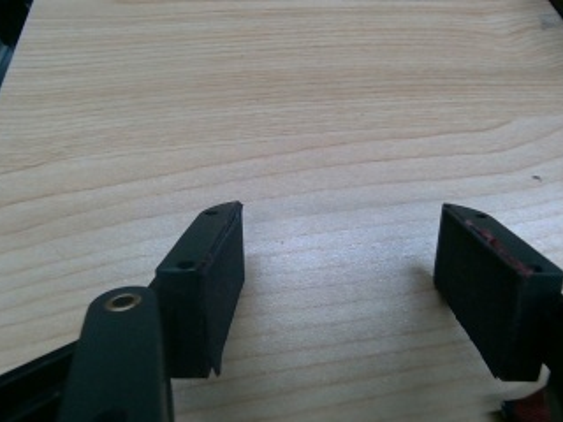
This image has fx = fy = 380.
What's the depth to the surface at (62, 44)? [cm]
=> About 16.2 cm.
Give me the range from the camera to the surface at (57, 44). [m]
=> About 0.162 m.
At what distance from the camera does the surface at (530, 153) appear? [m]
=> About 0.126 m.
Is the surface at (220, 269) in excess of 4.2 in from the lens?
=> No.
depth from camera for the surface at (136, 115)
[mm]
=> About 141 mm.
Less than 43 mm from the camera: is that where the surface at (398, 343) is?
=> No.
